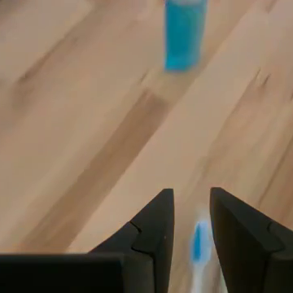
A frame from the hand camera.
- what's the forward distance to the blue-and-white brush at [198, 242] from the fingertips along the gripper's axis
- Roughly 2 inches.
